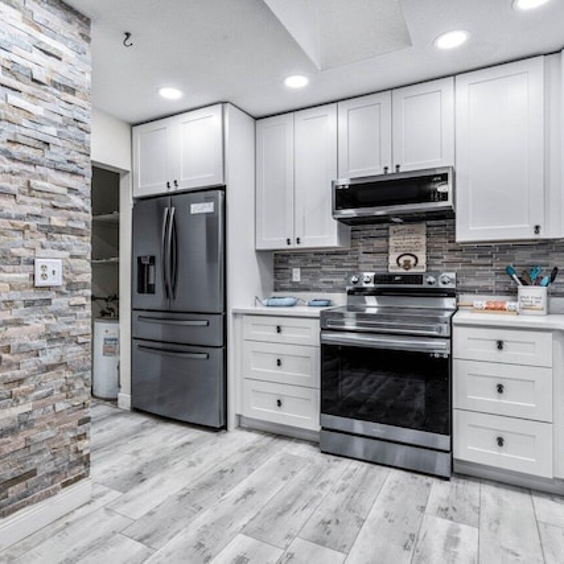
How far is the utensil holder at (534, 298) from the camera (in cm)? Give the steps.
Endpoints: (516, 299), (548, 299)
Real size ≈ 17.8 cm
Size in pixels = 548 - 516 = 32 px
Focal length ≈ 430 px
Depth = focal length × real size / size in pixels = 430 × 17.8 / 32 = 239.2 cm
